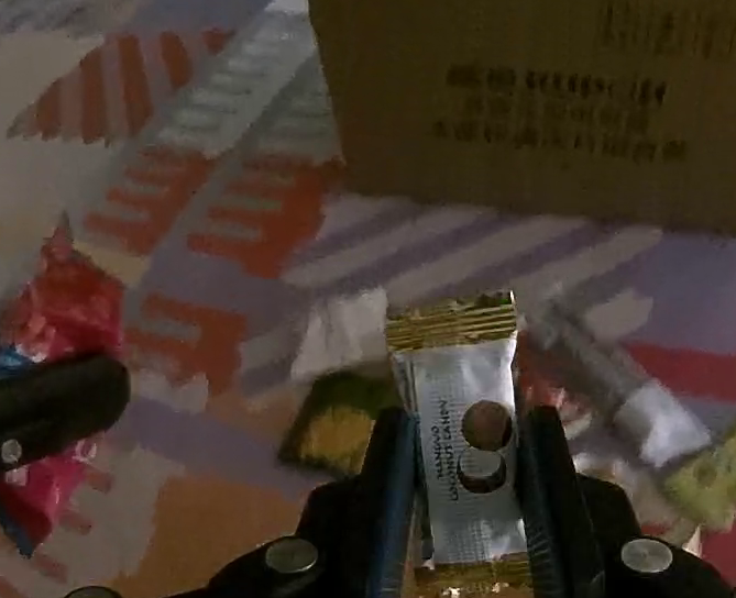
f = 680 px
Let me know the depth of point (475, 24).
Answer: Its depth is about 281 millimetres.
Can you tell how much farther the camera is from point (150, 82) than from point (309, 567)?
Answer: Point (150, 82) sits 477 millimetres further back.
Guess how far point (256, 226) is from the lens.
Answer: I'd estimate 401 millimetres.
Please report the distance between the lens and point (330, 150).
Answer: I'd estimate 438 millimetres.
Say which is more distant from the camera: point (726, 0) or point (201, 563).
Answer: Point (201, 563), it's more distant.
how far apart point (475, 24) and point (309, 567)
Answer: Around 259 millimetres, point to point.
